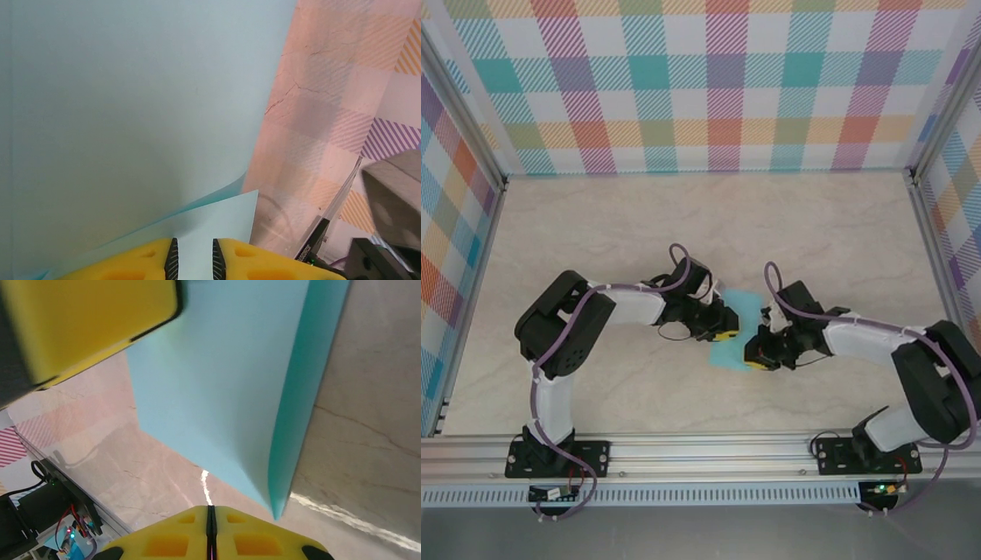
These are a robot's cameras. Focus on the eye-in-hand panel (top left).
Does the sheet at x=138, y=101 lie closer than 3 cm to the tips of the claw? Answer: No
